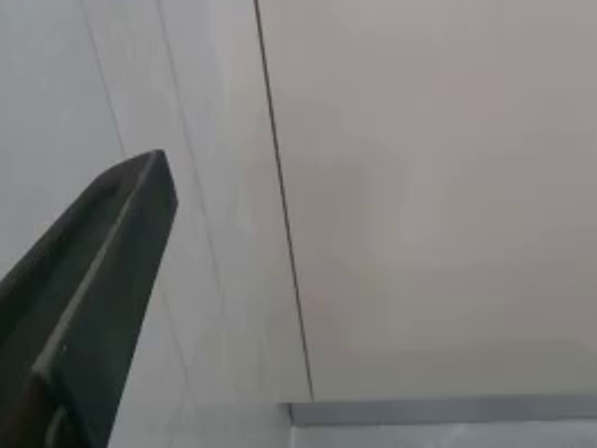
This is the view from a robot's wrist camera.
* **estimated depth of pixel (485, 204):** 24.1 inches
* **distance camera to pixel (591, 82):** 21.1 inches
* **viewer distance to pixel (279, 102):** 22.5 inches
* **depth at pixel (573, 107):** 21.6 inches
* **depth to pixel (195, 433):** 18.4 inches
